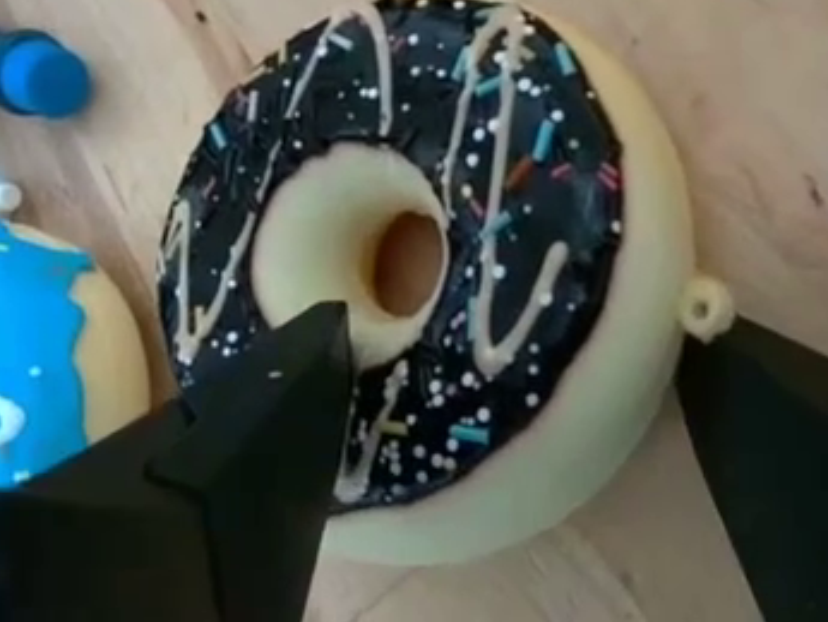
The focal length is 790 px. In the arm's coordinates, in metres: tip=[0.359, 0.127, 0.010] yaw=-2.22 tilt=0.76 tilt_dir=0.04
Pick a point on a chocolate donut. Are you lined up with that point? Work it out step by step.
Chocolate donut: at (414, 262)
Where the gripper would land if it went straight down: (513, 335)
Gap right in the image ≈ -0.016 m
Gap up in the image ≈ 0.011 m
Image right, in the arm's axes = (cos(yaw), sin(yaw)) = (cos(-2.22), sin(-2.22)) = (-0.605, -0.797)
Image up, in the arm's axes = (-sin(yaw), cos(yaw)) = (0.797, -0.605)
Move = gap right × image right + gap up × image up = -0.016 × (-0.605, -0.797) + 0.011 × (0.797, -0.605) = (0.018, 0.006) m
New position = tip + move = (0.359, 0.127) + (0.018, 0.006) = (0.377, 0.133) m
Length of the move = √(0.018² + 0.006²) = 0.019 m
Lined up (within 0.02 m)? 0.019 < 0.02, so yes
